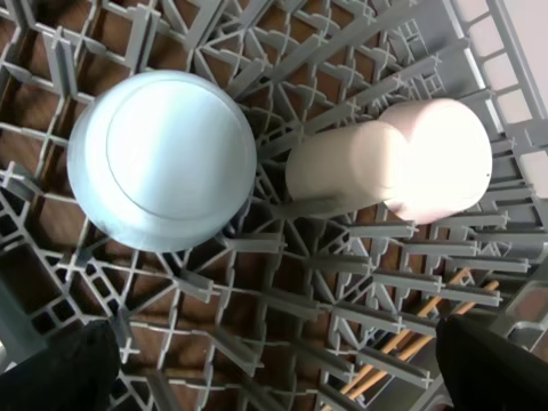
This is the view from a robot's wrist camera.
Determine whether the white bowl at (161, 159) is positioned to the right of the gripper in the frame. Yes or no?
No
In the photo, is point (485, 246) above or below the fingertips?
Above
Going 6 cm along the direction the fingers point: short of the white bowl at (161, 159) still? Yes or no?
Yes
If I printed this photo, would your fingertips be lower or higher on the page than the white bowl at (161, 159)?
Lower
